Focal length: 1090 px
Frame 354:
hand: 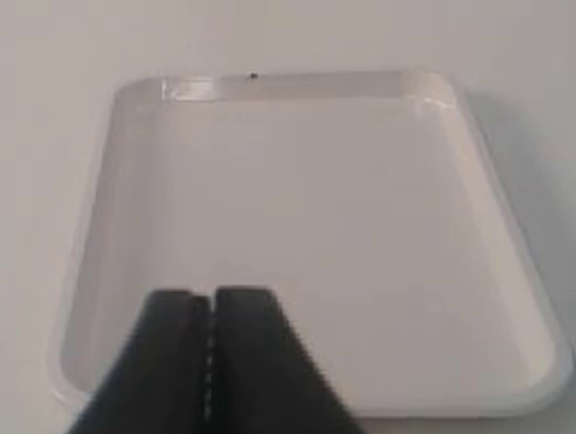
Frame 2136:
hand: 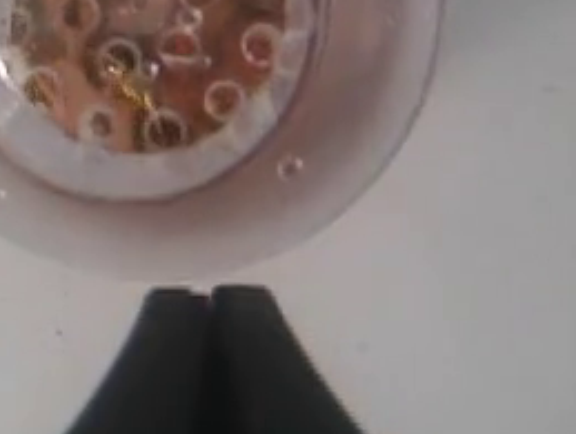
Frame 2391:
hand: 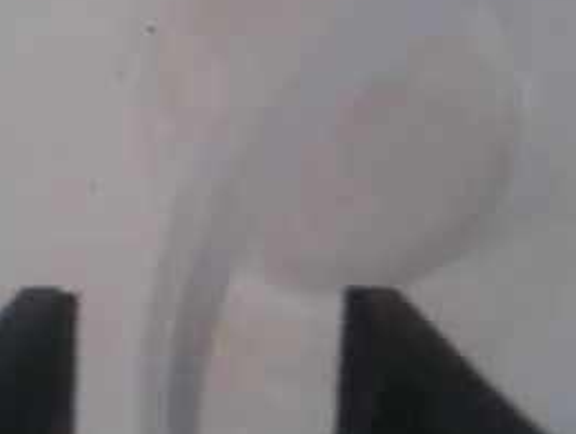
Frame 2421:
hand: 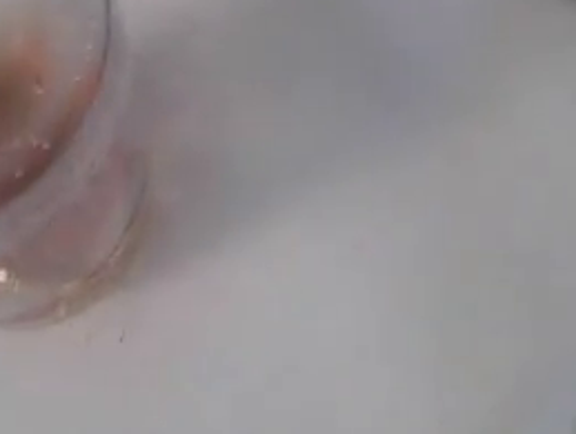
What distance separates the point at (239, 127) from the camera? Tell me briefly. It's roughly 0.379 m from the lens.
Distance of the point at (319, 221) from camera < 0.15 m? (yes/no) No
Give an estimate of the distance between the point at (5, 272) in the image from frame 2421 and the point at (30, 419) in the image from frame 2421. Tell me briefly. The distance is about 0.090 m.
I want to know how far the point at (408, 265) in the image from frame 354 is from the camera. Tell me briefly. 0.444 m.
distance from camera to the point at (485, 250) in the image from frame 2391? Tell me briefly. Roughly 0.260 m from the viewpoint.
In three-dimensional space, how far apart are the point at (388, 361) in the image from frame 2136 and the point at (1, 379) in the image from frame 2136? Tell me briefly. About 0.113 m.
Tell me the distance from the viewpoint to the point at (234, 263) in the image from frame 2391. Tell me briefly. I'd estimate 0.249 m.
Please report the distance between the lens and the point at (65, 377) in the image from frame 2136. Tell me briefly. Depth: 0.328 m.
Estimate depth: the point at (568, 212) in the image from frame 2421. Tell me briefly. Looks like 0.373 m.
